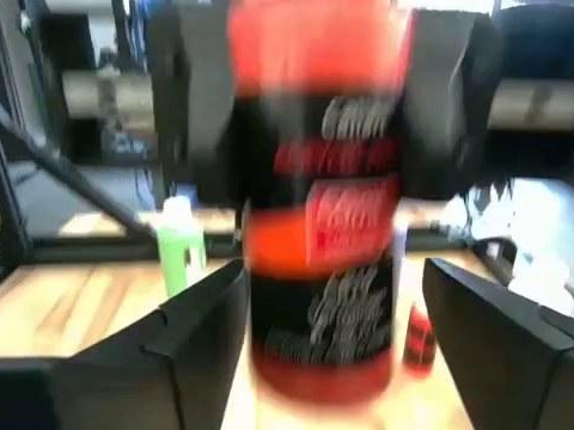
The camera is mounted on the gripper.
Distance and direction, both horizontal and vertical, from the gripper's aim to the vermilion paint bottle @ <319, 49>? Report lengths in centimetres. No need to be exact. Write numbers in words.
Left one centimetre and up six centimetres.
